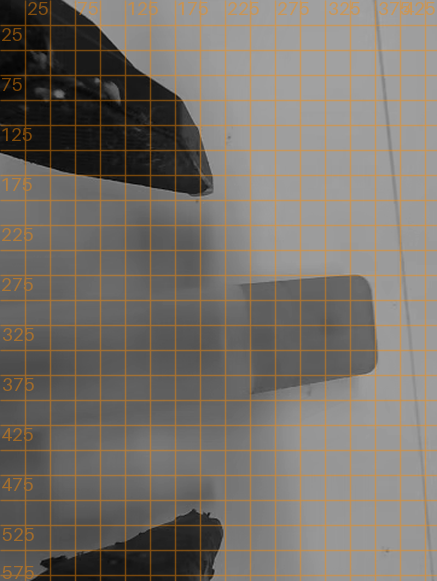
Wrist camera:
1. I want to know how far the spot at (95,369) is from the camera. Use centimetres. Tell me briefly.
I'd estimate 10.1 cm.
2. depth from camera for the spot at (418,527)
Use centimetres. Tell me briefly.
The depth is 15.3 cm.
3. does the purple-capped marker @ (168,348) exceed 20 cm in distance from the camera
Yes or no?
no
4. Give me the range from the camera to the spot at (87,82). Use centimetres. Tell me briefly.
Somewhere near 6.3 cm.
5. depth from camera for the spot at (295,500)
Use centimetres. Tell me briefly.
Around 13.4 cm.
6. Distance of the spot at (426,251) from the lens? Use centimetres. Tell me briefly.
16.7 cm from the camera.
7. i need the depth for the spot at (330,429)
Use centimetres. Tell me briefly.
Depth: 14.1 cm.
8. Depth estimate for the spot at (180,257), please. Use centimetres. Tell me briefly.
12.5 cm from the camera.
